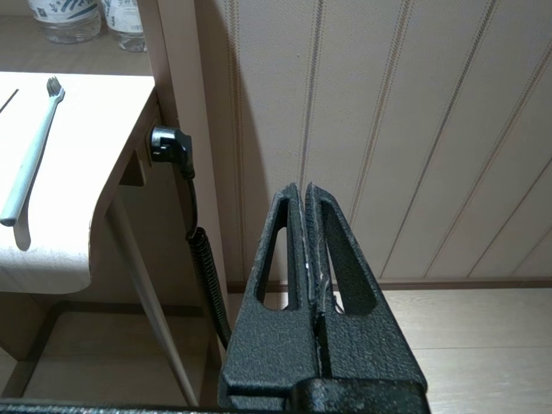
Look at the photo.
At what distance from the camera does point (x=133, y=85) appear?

roughly 38.5 cm

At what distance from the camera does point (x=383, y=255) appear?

roughly 105.6 cm

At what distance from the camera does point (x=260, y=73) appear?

roughly 63.6 cm

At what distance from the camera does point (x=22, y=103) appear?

roughly 36.0 cm

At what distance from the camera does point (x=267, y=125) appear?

roughly 71.3 cm

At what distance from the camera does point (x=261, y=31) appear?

roughly 58.3 cm

